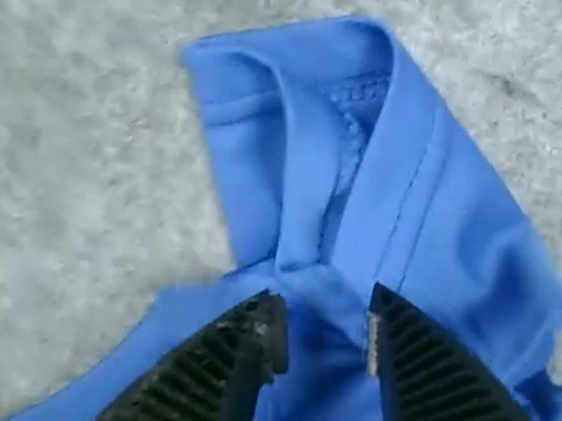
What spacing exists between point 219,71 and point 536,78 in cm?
7.4

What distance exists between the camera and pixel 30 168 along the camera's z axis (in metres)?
0.16

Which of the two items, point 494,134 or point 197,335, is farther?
point 494,134

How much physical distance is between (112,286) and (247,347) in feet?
0.24

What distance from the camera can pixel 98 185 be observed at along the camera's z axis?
160 millimetres

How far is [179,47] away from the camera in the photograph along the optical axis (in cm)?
14.3

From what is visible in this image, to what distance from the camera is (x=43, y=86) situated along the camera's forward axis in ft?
0.49

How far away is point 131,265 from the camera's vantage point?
0.17 m

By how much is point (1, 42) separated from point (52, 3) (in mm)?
16

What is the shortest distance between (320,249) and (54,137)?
0.07 meters

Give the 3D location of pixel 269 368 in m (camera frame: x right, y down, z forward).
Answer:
(-0.003, 0.034, 0.126)

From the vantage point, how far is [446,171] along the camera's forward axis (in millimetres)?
136

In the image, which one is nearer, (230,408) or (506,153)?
(230,408)

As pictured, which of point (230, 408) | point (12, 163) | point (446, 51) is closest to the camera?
point (230, 408)

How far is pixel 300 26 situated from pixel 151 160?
0.170 feet

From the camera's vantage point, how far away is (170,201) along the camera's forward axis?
16.0cm

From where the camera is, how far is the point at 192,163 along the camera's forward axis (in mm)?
155

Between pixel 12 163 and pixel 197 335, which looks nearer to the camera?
pixel 197 335

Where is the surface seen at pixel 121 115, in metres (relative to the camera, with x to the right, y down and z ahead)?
(-0.040, -0.024, 0.152)

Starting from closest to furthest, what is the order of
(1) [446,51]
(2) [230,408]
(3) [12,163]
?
(2) [230,408]
(1) [446,51]
(3) [12,163]

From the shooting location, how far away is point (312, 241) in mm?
140

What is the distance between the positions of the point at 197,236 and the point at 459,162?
73mm

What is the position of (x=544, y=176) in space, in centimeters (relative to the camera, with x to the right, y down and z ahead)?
(6.7, -0.9, 14.7)
